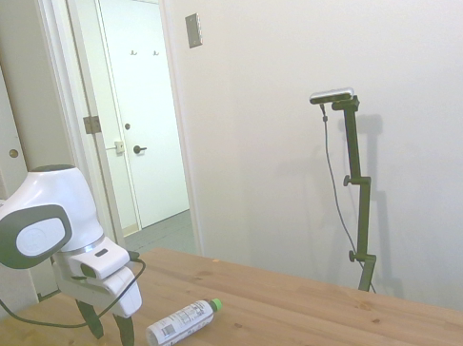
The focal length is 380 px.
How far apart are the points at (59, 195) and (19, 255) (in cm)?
10.4
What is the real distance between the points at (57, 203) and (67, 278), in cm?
19.3
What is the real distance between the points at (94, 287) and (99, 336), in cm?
15.0
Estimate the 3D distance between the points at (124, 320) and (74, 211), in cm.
21.2
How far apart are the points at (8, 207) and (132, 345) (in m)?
0.331
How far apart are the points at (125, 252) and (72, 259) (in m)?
0.081
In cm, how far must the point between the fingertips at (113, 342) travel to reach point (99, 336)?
4.0
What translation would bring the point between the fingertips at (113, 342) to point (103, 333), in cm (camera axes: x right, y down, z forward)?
-2.8, -0.9, 2.8
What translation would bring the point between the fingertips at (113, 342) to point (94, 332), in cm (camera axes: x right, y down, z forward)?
-4.0, -1.6, 1.2
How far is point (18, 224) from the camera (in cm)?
50.6
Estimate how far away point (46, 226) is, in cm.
53.2
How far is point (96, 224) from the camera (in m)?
0.623
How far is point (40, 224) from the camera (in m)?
0.526
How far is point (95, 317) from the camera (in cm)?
72.2
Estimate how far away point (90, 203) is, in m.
0.604
